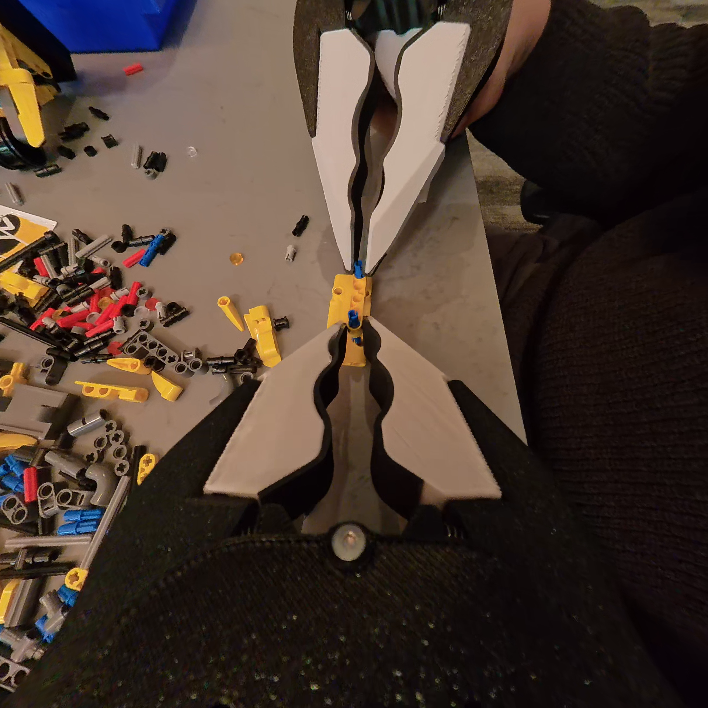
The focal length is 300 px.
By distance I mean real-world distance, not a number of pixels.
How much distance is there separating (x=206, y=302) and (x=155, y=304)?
0.101ft

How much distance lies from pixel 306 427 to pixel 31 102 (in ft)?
1.02

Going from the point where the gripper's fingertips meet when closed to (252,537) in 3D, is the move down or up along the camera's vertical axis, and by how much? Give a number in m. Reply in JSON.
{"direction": "down", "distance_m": 0.047}

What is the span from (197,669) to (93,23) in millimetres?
453

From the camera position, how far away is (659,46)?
189 mm

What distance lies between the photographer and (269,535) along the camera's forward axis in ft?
0.17

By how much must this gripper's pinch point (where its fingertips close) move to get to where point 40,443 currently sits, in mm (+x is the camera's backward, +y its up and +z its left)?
(-3, -62, 165)

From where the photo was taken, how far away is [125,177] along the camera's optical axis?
0.23 metres

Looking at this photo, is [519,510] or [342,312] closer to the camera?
[519,510]

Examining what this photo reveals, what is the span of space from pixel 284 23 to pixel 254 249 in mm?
278

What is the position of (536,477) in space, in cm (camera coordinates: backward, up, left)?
(-6.7, -2.8, -4.1)

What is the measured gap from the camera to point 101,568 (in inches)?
2.04

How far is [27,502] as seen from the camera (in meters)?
0.14

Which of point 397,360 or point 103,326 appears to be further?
point 103,326

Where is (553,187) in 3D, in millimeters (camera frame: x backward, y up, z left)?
(-254, 143, -171)

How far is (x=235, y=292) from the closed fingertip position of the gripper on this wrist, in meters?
0.09

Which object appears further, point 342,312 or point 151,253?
point 151,253

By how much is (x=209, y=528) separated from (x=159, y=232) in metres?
0.22

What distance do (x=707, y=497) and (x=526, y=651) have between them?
16.6 cm

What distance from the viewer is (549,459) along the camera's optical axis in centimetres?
19.2

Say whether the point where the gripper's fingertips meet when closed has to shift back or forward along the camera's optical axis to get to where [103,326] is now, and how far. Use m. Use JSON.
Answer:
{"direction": "forward", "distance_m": 0.023}

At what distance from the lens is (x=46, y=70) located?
242 mm

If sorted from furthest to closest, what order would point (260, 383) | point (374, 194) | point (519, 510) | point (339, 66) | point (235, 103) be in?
point (235, 103) → point (374, 194) → point (339, 66) → point (260, 383) → point (519, 510)

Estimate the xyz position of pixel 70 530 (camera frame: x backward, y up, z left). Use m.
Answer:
(-0.137, -0.082, 0.131)

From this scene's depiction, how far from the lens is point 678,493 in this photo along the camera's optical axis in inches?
5.60

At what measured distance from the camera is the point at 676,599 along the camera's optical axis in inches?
5.79

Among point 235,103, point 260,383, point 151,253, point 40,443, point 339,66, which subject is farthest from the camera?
point 235,103
